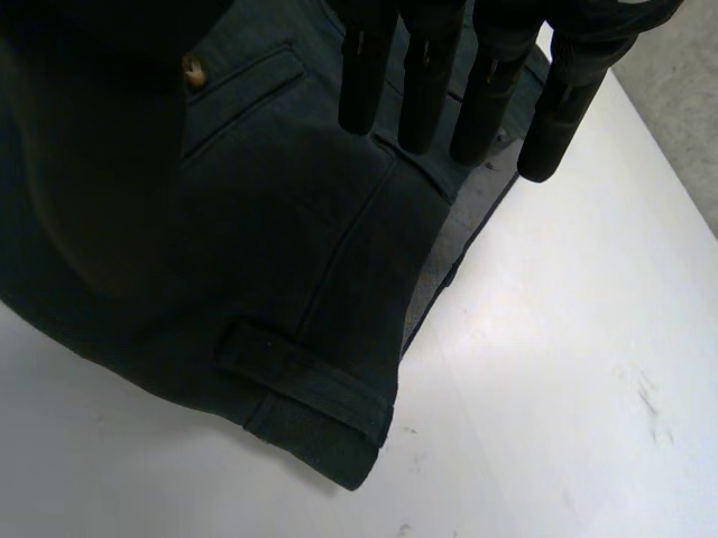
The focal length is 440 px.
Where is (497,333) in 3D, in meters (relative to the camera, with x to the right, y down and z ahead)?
(0.074, 0.035, 0.229)

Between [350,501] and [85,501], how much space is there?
0.081 m

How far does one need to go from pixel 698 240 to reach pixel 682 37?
0.870 ft

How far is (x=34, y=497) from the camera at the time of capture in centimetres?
11.5

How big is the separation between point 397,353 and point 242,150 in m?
0.104

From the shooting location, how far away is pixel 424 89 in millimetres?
132

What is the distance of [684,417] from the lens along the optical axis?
0.979 ft

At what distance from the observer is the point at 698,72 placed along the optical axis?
544 millimetres

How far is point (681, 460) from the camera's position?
274 mm

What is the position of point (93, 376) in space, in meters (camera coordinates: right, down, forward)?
(-0.077, 0.033, 0.129)

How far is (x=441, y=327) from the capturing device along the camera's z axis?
210 millimetres

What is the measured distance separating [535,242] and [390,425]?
172 mm

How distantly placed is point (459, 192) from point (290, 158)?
0.342 ft

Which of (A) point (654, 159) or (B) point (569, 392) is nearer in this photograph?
(B) point (569, 392)

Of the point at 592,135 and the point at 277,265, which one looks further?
the point at 592,135

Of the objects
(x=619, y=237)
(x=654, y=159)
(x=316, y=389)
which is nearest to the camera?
(x=316, y=389)

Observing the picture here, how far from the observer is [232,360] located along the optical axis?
144 millimetres

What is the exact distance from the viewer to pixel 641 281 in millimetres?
352

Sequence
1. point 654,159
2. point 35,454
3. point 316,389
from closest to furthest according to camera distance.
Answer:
1. point 35,454
2. point 316,389
3. point 654,159

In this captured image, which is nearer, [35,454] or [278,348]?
[35,454]

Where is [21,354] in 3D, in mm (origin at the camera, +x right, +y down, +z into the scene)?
(-95, 25, 125)

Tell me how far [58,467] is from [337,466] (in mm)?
81

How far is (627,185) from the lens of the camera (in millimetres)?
433
